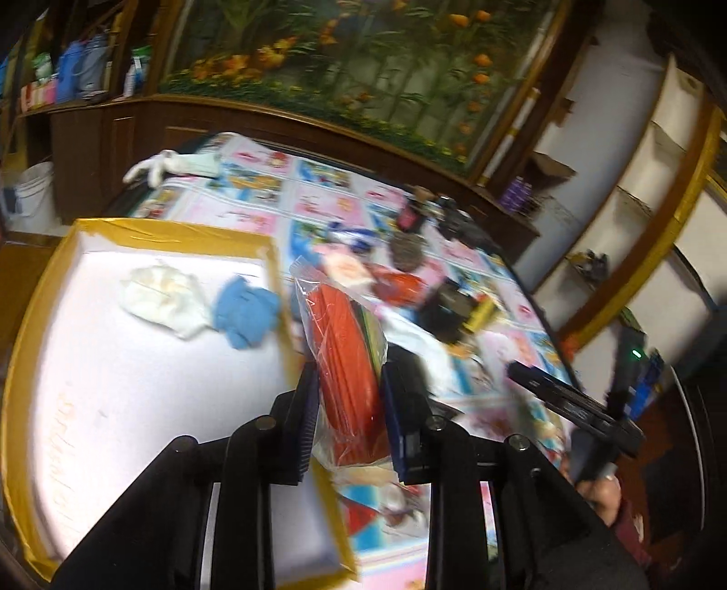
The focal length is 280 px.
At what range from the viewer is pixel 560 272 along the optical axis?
118.3cm

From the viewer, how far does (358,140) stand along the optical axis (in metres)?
1.170

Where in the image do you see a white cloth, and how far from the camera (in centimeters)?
[163,302], 19.5 centimeters

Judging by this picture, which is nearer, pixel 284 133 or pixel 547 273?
pixel 284 133

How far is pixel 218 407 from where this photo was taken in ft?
0.605

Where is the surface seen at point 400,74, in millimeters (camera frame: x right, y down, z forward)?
(251, -1093, 1032)

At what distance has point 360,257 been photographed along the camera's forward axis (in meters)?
0.400

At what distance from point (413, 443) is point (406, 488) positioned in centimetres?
17.3

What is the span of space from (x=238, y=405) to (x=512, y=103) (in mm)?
1751

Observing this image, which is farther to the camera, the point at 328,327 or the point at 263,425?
the point at 328,327

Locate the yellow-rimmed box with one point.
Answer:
(41, 317)

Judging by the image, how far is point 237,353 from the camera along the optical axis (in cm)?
22.3

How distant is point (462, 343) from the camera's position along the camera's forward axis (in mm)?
360

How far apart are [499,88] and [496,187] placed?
641 mm

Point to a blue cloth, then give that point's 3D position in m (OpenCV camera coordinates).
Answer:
[245,312], at (-0.085, 0.012, 0.219)

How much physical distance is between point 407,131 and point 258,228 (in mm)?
1256

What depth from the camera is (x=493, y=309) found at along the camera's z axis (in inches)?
15.13

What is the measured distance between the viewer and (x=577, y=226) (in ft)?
4.103

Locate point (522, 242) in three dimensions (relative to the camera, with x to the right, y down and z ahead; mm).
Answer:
(1119, -361, 1541)

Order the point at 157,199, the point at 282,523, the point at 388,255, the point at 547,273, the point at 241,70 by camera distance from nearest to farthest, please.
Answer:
1. the point at 282,523
2. the point at 157,199
3. the point at 388,255
4. the point at 241,70
5. the point at 547,273
